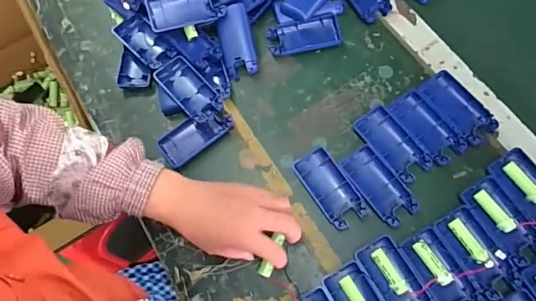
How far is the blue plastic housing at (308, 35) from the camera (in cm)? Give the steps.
Edges: (268, 47), (340, 32)
Real span ≈ 9.5 cm
Apparent span = sqrt((340 - 268)^2 + (47 - 32)^2) = 74 px
Focal length ≈ 400 px
Depth = focal length * real span / apparent span = 400 * 9.5 / 74 = 51.4 cm
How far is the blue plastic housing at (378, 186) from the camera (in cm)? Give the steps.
Edges: (346, 157), (399, 225)
Real span ≈ 9.6 cm
Apparent span = sqrt((399 - 346)^2 + (225 - 157)^2) = 86 px
Depth = focal length * real span / apparent span = 400 * 9.6 / 86 = 44.7 cm
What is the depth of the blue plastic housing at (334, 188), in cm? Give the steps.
Edges: (298, 159), (347, 227)
Real span ≈ 9.5 cm
Apparent span = sqrt((347 - 298)^2 + (227 - 159)^2) = 84 px
Depth = focal length * real span / apparent span = 400 * 9.5 / 84 = 45.2 cm
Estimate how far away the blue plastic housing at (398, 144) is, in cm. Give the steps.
Edges: (371, 109), (427, 169)
Real span ≈ 9.6 cm
Apparent span = sqrt((427 - 371)^2 + (169 - 109)^2) = 82 px
Depth = focal length * real span / apparent span = 400 * 9.6 / 82 = 46.8 cm
